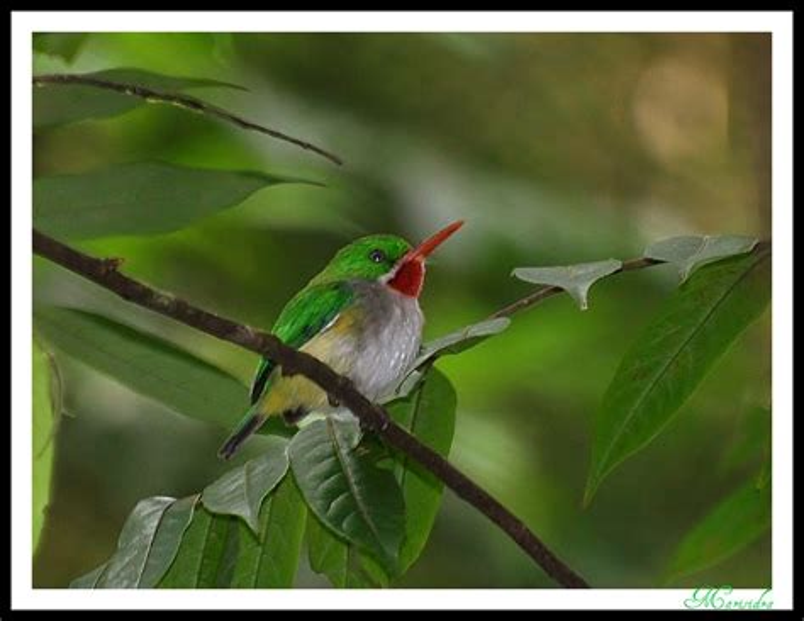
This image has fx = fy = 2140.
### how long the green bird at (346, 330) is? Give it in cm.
Roughly 12.2 cm

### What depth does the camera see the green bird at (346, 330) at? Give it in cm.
Roughly 78.7 cm

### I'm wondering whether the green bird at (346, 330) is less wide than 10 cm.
Yes

